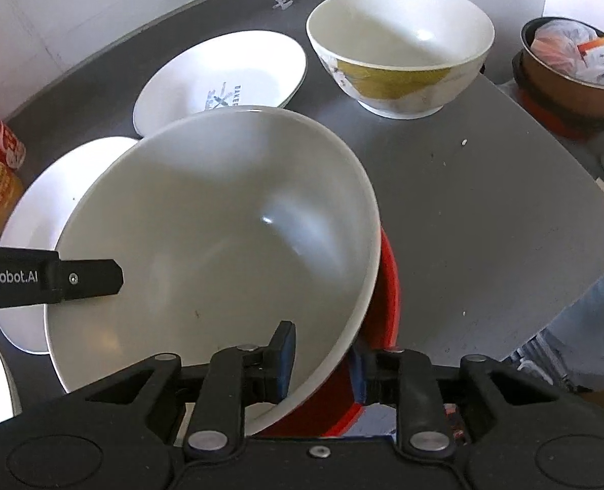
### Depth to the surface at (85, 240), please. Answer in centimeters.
15.8 centimeters

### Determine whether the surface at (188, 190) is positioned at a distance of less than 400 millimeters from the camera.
Yes

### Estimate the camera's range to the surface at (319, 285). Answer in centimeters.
16.9 centimeters

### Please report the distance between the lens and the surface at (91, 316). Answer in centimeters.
15.2 centimeters

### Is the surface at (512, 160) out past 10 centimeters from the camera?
Yes

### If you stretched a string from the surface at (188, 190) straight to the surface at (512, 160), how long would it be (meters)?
0.242 meters

